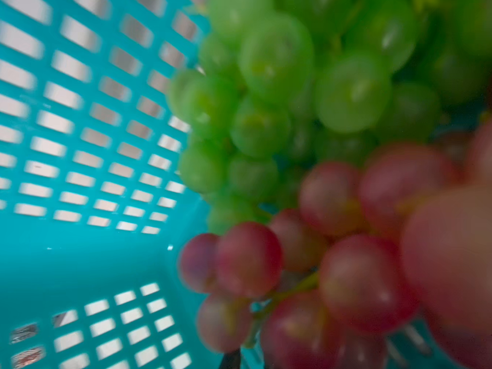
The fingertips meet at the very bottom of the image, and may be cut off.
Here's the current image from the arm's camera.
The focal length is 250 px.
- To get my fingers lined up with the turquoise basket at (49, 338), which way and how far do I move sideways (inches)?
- left: 3.3 inches
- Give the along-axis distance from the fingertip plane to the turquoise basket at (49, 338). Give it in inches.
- 0.2 inches
